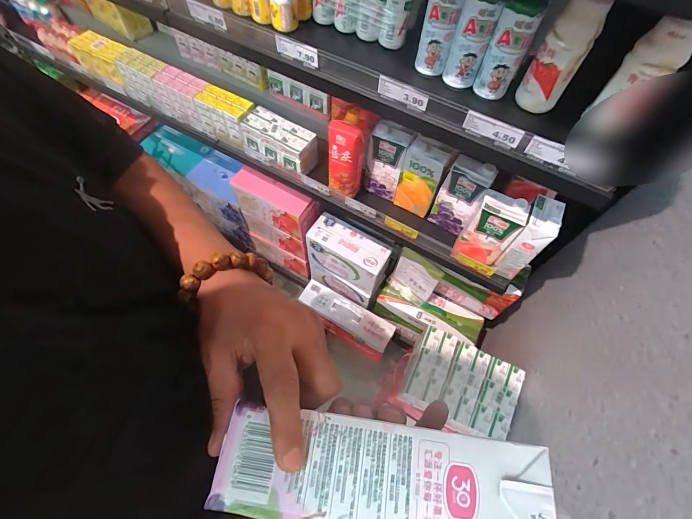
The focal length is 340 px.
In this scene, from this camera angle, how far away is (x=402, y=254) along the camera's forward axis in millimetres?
1044

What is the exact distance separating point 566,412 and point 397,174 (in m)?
0.59

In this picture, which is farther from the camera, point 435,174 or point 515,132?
point 435,174

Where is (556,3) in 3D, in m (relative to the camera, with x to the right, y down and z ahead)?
(0.307, -0.374, 0.497)

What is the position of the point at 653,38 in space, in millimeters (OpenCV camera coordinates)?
(401, -288, 444)

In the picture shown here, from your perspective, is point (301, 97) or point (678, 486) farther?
point (301, 97)

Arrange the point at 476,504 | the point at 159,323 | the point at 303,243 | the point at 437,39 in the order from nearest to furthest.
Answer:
the point at 476,504
the point at 159,323
the point at 437,39
the point at 303,243

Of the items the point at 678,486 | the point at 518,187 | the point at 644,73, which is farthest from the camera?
the point at 518,187

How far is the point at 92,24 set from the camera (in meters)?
1.09

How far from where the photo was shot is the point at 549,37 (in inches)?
19.42

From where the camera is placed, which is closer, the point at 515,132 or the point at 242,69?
the point at 515,132

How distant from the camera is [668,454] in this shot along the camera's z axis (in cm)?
39.9

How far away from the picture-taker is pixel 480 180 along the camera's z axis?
2.341 ft

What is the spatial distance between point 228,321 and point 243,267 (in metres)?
0.07

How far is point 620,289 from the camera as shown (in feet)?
2.28

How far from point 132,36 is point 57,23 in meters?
0.24

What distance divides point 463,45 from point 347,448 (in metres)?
0.59

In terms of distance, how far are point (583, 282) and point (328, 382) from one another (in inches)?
34.67

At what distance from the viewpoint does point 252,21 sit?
0.66 m

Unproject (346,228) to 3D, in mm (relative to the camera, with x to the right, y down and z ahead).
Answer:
(2, -99, 1106)

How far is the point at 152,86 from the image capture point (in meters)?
0.94

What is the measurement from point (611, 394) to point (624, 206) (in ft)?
1.58

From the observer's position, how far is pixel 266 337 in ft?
0.71
